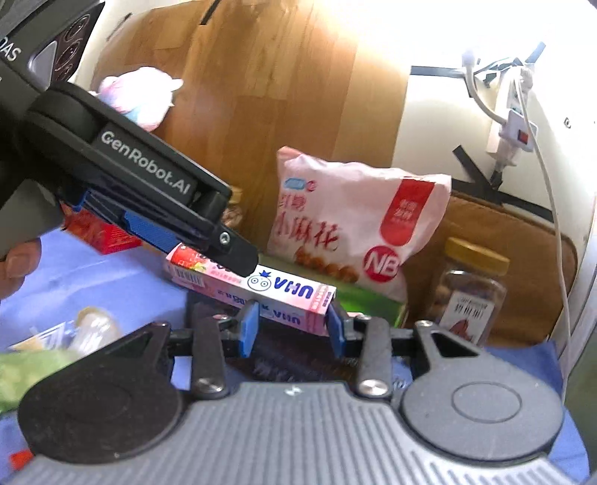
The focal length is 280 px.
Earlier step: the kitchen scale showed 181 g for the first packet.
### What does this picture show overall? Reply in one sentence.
Two hand-held style grippers meet at a small printed carton above a blue cloth, with packaged snacks, a jar and a power strip behind them.

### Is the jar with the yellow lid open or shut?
The jar is shut.

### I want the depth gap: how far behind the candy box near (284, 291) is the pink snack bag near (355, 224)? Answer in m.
About 0.18 meters

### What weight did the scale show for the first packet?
181 g

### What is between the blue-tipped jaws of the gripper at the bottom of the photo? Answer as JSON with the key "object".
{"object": "small pink box"}

